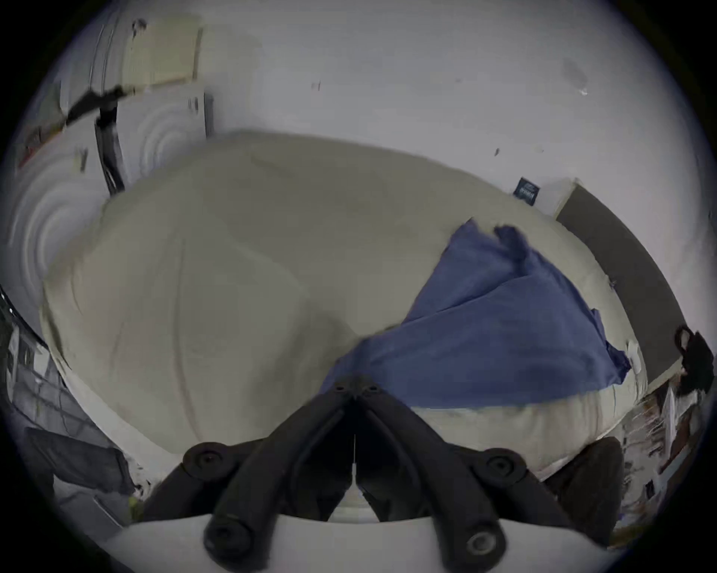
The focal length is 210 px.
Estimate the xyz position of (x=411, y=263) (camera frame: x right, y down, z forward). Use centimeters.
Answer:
(6.2, -2.9, 24.3)

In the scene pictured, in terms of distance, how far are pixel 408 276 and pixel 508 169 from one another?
117.6cm

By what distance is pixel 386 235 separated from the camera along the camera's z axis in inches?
10.37

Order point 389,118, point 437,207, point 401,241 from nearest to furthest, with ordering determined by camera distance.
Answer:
point 401,241 < point 437,207 < point 389,118

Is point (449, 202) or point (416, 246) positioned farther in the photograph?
point (449, 202)

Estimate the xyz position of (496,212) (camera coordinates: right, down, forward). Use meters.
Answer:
(0.334, -0.183, 0.423)

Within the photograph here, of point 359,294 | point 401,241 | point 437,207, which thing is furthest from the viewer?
point 437,207

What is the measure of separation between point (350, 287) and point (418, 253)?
0.105 m

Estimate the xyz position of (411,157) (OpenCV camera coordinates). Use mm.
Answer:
(158, -390, 545)

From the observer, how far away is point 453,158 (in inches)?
27.40

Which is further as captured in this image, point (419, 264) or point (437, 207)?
point (437, 207)

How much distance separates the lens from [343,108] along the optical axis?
2.561 ft

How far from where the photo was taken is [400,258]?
244 mm

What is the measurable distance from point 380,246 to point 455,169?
0.549m

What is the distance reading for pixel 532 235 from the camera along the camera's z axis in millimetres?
420

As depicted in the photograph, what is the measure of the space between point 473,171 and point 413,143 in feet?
0.861

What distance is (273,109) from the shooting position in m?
0.784

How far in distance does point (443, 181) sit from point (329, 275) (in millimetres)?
420

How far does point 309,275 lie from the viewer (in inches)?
8.16

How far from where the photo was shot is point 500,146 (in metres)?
0.776

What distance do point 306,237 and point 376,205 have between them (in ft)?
0.415

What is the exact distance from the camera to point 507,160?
0.819 metres

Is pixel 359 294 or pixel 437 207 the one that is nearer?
pixel 359 294
